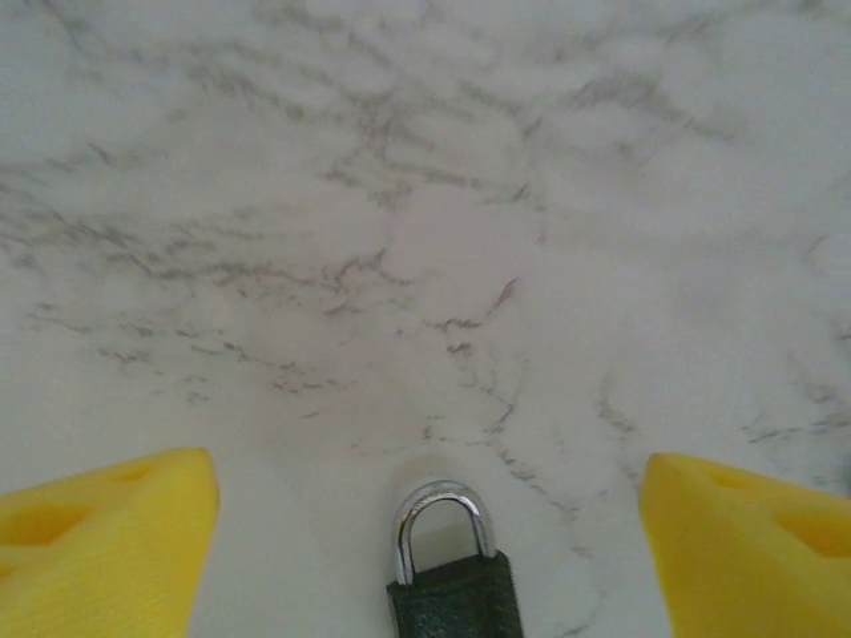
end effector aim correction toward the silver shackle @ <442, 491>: right by 0.1 inches / down by 1.4 inches
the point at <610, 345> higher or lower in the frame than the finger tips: higher
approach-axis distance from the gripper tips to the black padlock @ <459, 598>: 0.3 inches
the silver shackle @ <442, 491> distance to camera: 5.4 inches
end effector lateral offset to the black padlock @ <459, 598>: right by 0.3 inches
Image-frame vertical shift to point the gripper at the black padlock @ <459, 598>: down
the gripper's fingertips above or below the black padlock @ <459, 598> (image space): above
